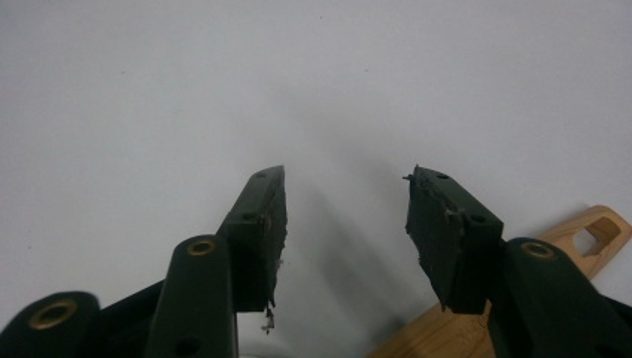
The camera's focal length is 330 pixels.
[INFO] camera-to-spot at (x=115, y=249) distance: 14.0 cm
[INFO] depth to the spot at (x=483, y=139): 15.7 cm
[INFO] camera depth of the wooden handle @ (x=589, y=230): 13.0 cm
